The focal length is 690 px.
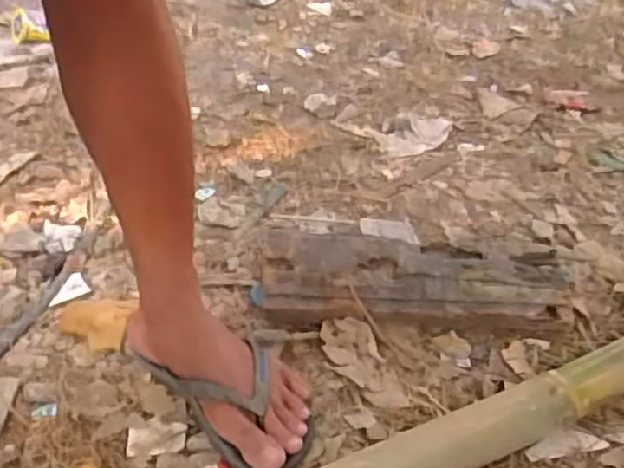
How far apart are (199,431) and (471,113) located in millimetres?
901

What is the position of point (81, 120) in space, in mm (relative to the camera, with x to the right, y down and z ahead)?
(-209, -103, 629)

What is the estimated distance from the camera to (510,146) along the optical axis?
1.26m

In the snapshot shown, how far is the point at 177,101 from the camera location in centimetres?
62.2

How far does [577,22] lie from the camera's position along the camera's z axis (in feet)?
6.15

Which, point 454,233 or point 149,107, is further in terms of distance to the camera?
point 454,233

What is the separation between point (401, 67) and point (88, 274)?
90.3 centimetres

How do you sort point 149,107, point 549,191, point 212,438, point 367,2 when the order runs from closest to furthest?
1. point 149,107
2. point 212,438
3. point 549,191
4. point 367,2

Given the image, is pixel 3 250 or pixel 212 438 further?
pixel 3 250

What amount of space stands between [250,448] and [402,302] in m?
0.26

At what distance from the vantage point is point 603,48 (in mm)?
1734

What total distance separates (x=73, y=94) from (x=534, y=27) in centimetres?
151.6

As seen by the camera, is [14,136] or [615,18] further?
[615,18]

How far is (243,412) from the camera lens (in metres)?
0.68

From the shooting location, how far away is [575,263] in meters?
0.93

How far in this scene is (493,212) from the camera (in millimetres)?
1069

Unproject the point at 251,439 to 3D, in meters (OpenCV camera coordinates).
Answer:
(-0.058, 0.199, 0.665)

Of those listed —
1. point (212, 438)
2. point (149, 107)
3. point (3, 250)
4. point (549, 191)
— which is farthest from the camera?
point (549, 191)

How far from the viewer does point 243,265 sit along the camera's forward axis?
941mm

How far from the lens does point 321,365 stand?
78.8 centimetres

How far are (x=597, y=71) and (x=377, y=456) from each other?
1272 mm

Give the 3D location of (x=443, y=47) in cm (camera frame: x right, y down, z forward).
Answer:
(31.3, -44.5, 162.4)

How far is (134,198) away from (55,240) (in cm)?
38.2
